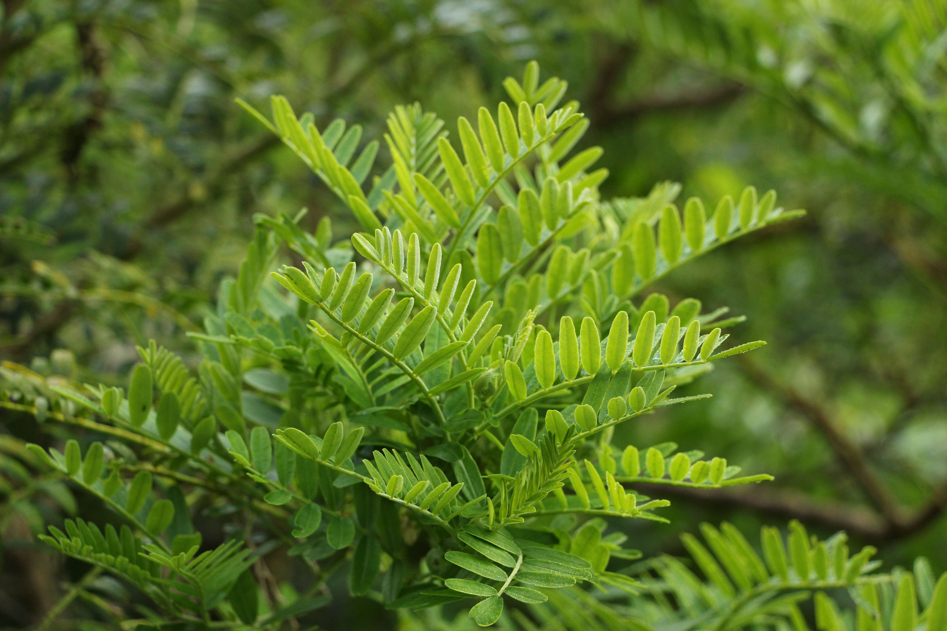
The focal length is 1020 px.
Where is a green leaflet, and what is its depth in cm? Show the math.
Location: (473, 152)
Endpoints: (460, 116), (485, 187)
Size in pixels = sqrt((485 - 460)**2 + (187 - 116)**2) = 75 px
Real size ~ 2.3 cm
Depth = focal length * real size / size in pixels = 1020 * 2.3 / 75 = 31.3 cm
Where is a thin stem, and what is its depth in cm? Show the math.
Location: (492, 186)
Endpoints: (447, 259), (576, 121)
Size in pixels = sqrt((576 - 447)**2 + (259 - 121)**2) = 189 px
Real size ~ 5.9 cm
Depth = focal length * real size / size in pixels = 1020 * 5.9 / 189 = 31.8 cm
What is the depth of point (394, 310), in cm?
27.4
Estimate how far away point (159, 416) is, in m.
0.331
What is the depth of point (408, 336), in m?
0.280
